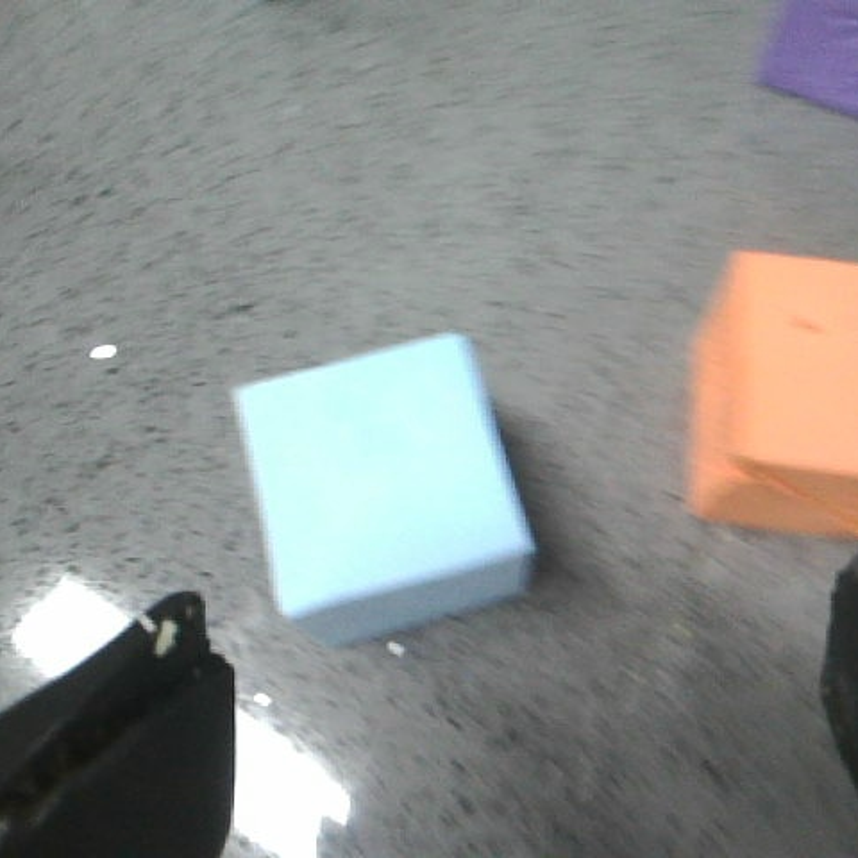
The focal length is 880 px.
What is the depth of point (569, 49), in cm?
34.1
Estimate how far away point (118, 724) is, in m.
0.09
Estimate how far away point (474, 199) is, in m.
0.31
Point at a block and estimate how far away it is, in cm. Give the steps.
Location: (394, 522)
Edge pixels: (263, 523), (505, 460)
Apparent size = √((505 − 263)² + (523 − 460)²) = 250 px
Real size ≈ 5.9 cm
Depth = focal length × real size ÷ apparent size = 880 × 5.9 ÷ 250 = 20.8 cm
